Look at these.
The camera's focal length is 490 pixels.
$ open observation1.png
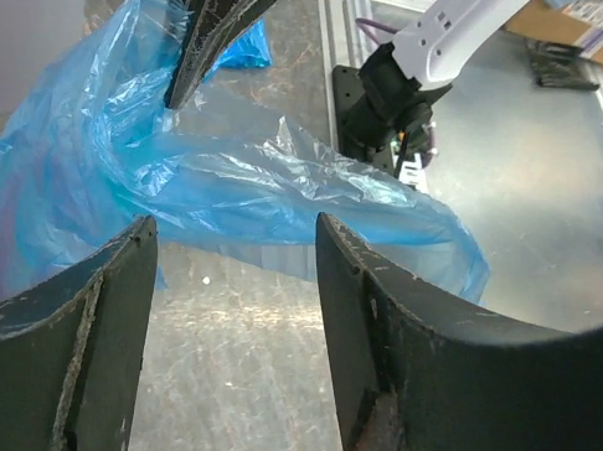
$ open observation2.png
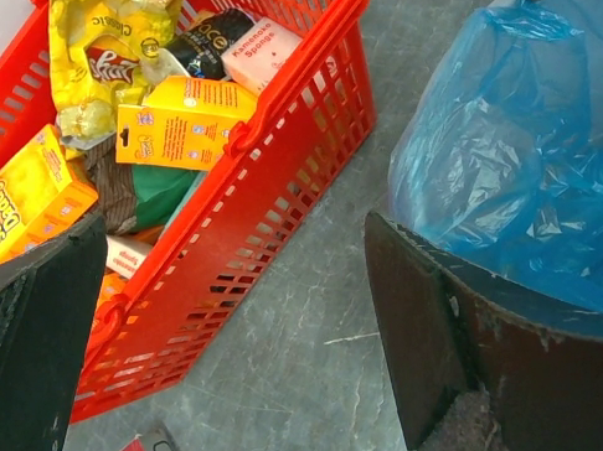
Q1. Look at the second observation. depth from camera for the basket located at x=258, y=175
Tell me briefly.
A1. About 393 millimetres from the camera.

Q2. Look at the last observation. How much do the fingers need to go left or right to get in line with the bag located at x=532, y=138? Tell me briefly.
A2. Should be 142 millimetres right.

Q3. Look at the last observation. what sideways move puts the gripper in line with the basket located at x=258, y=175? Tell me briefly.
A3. Maybe 17 millimetres right.

